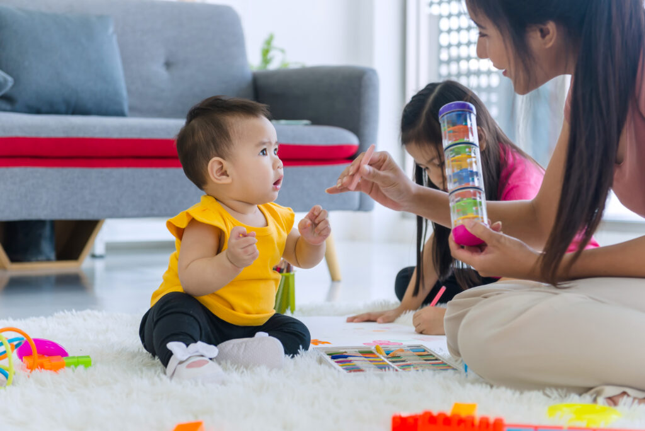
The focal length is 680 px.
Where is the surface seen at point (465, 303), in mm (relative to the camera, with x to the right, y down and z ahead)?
(198, 121, 940)

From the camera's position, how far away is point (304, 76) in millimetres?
2377

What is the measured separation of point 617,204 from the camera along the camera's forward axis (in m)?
3.02

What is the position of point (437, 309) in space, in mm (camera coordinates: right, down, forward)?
(225, 183, 1333)

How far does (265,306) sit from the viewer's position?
1089 mm

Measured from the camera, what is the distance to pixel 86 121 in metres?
1.80

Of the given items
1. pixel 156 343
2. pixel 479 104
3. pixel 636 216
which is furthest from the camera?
pixel 636 216

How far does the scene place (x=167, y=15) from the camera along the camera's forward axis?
2.55m

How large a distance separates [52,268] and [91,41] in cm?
83

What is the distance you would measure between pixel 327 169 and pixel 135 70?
0.89 m

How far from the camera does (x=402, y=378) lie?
87 centimetres

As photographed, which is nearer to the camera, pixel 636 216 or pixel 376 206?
pixel 636 216

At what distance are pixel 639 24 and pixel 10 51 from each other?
192cm

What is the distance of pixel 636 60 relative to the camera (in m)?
0.81

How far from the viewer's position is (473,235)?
81 cm

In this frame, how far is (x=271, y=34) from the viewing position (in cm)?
341

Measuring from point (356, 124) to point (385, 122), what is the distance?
1.63 meters

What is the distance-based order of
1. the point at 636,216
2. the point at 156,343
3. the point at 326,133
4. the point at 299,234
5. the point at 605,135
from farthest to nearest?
1. the point at 636,216
2. the point at 326,133
3. the point at 299,234
4. the point at 156,343
5. the point at 605,135

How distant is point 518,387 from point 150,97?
1982 mm

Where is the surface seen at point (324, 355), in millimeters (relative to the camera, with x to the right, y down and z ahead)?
(2, 210, 1024)

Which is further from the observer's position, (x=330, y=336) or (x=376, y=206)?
(x=376, y=206)

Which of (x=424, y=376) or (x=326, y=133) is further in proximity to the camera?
(x=326, y=133)

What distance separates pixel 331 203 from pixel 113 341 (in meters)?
1.07
